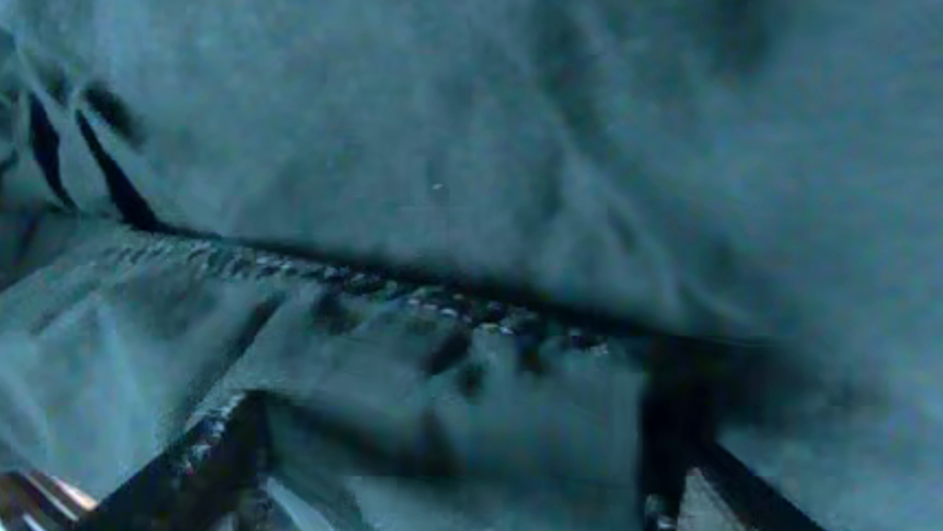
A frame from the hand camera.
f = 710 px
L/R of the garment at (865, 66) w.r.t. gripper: Right
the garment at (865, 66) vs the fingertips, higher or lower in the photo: Higher
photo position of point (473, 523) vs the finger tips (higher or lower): Lower
